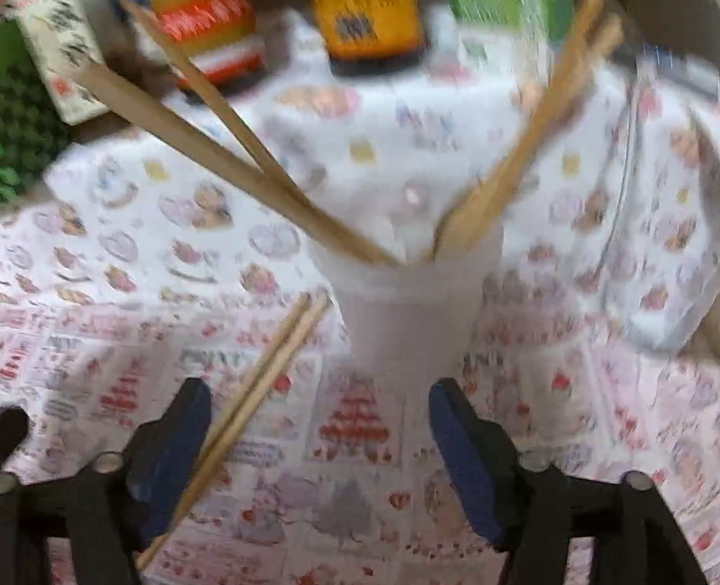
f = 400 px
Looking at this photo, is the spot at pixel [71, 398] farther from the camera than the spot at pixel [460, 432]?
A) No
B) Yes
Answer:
B
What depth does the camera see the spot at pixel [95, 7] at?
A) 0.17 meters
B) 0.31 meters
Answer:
A
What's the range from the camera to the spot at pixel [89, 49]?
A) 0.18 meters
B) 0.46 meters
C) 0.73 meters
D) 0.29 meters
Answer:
A
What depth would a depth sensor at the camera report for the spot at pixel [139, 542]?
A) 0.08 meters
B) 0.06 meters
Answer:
B
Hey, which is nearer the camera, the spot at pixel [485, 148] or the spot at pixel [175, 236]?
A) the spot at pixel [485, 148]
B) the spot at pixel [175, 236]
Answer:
A
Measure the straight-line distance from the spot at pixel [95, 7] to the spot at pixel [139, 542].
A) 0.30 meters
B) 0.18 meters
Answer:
A
